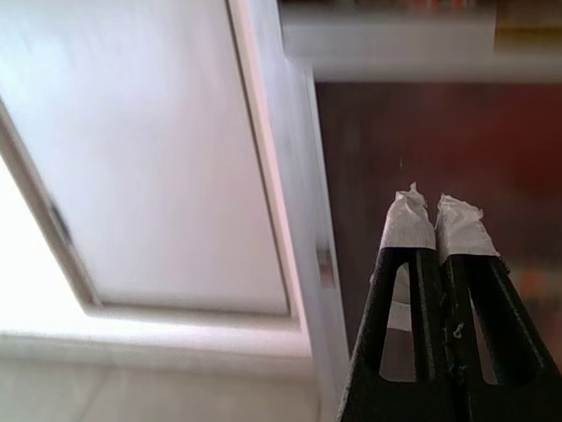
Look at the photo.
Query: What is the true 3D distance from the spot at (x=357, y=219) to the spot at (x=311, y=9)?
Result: 31.7 centimeters
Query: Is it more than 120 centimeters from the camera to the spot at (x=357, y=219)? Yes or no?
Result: No
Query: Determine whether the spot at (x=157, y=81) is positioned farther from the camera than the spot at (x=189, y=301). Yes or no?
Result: No
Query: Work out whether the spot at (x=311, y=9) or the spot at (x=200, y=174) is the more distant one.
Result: The spot at (x=200, y=174)
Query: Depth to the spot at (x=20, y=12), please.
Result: 107.1 centimeters
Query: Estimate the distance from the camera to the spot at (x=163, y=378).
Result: 151.1 centimeters
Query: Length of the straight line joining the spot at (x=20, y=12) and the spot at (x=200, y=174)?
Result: 40.7 centimeters
